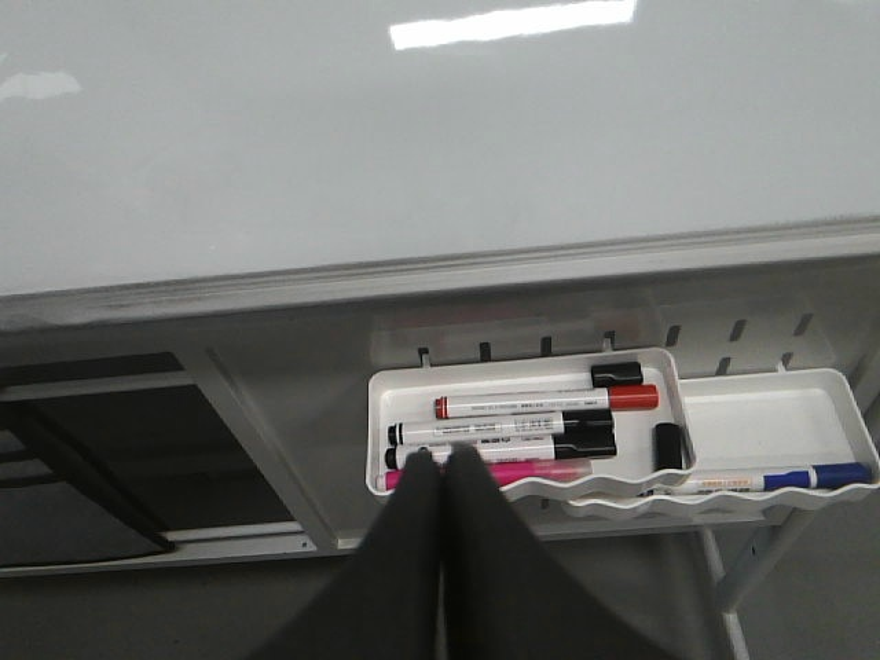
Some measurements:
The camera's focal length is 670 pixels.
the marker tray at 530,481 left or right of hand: right
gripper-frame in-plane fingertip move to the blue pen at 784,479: right by 0.22 m / down by 0.18 m
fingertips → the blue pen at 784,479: 0.38 m
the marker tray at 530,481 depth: 0.40 m
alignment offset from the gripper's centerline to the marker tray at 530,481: right by 0.05 m / down by 0.16 m
